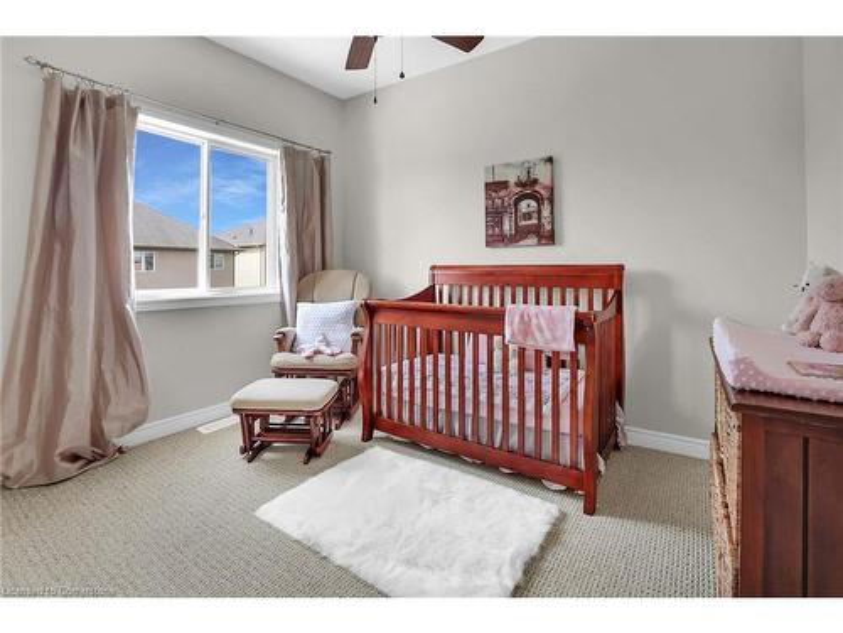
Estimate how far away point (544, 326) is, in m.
1.795
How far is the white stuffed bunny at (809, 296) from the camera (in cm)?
122.5
